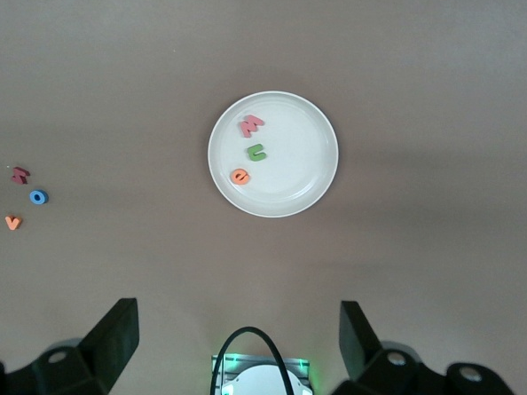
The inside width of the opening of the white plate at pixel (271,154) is 18.7 cm.
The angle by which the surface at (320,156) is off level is 23°.
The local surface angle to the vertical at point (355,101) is 90°.
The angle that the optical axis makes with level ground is 68°.
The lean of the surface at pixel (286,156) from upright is 88°.
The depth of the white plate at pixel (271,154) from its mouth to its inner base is 1.9 cm.
